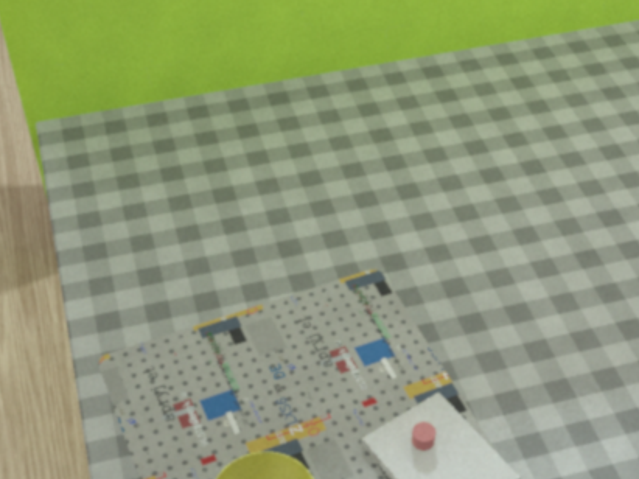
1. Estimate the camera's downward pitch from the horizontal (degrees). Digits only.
46
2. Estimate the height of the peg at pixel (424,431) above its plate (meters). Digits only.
0.014
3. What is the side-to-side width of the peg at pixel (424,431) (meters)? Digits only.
0.020
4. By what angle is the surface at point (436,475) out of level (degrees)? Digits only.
0
